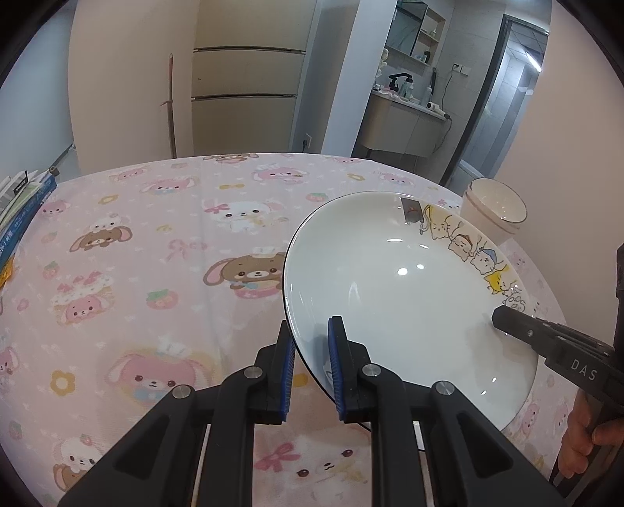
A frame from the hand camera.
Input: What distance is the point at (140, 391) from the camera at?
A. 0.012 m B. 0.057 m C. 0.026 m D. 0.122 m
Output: D. 0.122 m
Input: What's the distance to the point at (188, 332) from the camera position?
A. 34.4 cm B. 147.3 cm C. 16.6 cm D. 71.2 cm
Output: C. 16.6 cm
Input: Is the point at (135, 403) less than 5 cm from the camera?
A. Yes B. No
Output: B. No
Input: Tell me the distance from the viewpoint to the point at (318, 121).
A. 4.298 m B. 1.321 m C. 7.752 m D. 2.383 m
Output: B. 1.321 m
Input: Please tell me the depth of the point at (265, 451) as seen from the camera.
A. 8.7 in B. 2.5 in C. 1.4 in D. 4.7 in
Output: D. 4.7 in
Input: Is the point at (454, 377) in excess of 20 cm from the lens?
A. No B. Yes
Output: A. No
